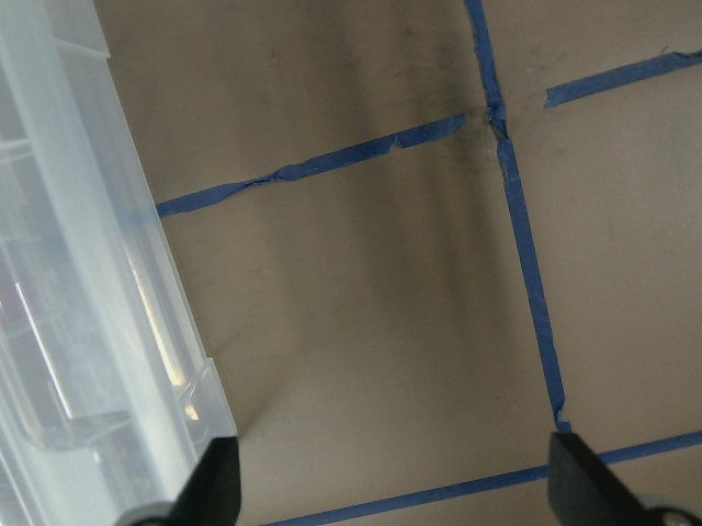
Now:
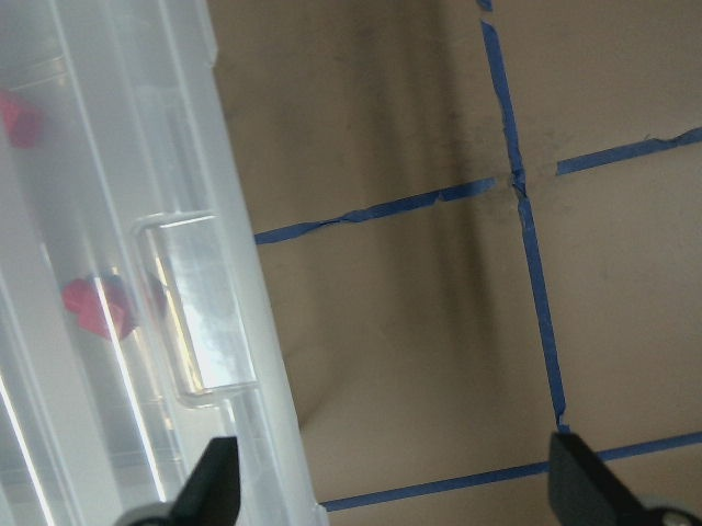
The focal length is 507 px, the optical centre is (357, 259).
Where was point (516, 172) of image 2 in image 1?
[493, 105]
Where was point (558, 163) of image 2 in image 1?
[548, 91]
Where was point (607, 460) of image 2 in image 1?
[612, 462]
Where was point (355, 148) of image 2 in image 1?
[283, 82]
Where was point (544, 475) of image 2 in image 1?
[542, 481]
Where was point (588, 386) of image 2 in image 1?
[592, 374]
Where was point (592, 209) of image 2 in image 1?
[594, 151]
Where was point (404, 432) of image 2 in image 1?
[367, 438]
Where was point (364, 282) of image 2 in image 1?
[307, 256]
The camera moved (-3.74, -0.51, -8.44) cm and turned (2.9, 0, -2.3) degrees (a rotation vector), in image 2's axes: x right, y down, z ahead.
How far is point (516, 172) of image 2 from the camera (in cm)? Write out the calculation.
Match in image 1: (493, 105)
Lens distortion: small
Without the rotation = (493, 105) rotated by (-2.9, 0, 2.3) degrees = (497, 138)
Disparity in y = 138 − 172 = -34 px
Pixels from centre = 138 − 259 = -121 px
Depth = (focal length × move down − pixels from centre × move ahead) ÷ disparity = (507 × (-0.51) − (-121) × (-8.44)) ÷ (-34) = (-258.57 − 1021.24) ÷ (-34) = -1279.81 ÷ (-34) = 37.6 cm
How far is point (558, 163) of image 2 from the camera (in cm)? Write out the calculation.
Match in image 1: (548, 91)
Lens distortion: small
Without the rotation = (548, 91) rotated by (-2.9, 0, 2.3) degrees = (551, 127)
Disparity in y = 127 − 163 = -36 px
Pixels from centre = 127 − 259 = -132 px
Depth = (focal length × move down − pixels from centre × move ahead) ÷ disparity = (507 × (-0.51) − (-132) × (-8.44)) ÷ (-36) = (-258.57 − 1114.08) ÷ (-36) = -1372.65 ÷ (-36) = 38.1 cm
